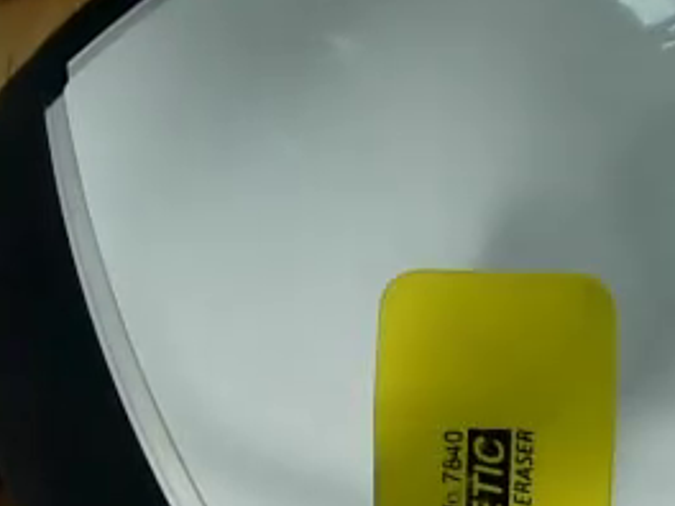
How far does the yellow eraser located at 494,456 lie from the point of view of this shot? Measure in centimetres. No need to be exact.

9 cm

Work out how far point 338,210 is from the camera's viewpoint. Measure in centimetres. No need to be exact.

22 cm

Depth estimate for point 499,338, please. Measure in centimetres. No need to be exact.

9 cm

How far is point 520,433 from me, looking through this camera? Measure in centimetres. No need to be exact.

9 cm

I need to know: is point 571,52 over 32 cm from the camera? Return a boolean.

false

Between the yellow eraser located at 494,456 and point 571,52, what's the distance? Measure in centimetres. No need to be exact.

18 cm

